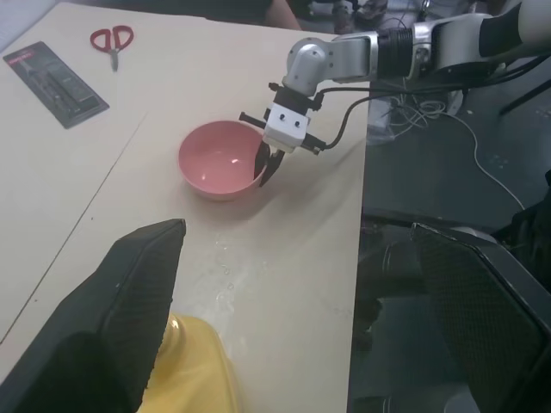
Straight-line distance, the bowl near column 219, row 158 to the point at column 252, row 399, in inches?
My estimate is 12.8 in.
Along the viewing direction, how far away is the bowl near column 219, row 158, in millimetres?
That's 514 mm.
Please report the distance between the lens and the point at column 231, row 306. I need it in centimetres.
41.3 cm or so.
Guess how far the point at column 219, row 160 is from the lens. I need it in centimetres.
The camera is 51.3 cm from the point at column 219, row 160.
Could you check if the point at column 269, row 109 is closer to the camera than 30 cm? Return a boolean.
False
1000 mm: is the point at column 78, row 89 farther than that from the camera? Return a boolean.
False
